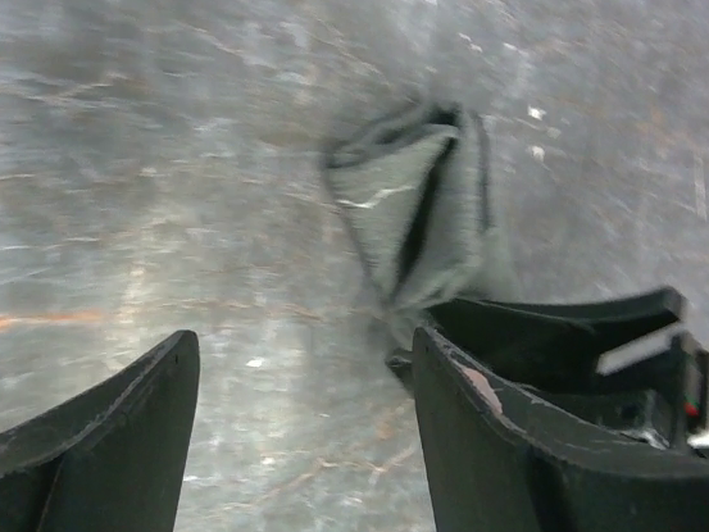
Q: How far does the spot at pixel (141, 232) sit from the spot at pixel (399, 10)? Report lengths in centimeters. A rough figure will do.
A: 16 cm or so.
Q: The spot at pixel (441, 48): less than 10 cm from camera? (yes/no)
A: no
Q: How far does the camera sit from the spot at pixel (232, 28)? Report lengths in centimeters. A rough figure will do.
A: The spot at pixel (232, 28) sits about 23 cm away.
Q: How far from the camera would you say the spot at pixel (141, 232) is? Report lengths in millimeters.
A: About 225 mm from the camera.
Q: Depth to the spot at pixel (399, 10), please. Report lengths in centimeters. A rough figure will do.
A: It's roughly 27 cm from the lens.
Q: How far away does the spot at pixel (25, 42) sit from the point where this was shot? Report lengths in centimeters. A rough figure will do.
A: 19 cm from the camera.
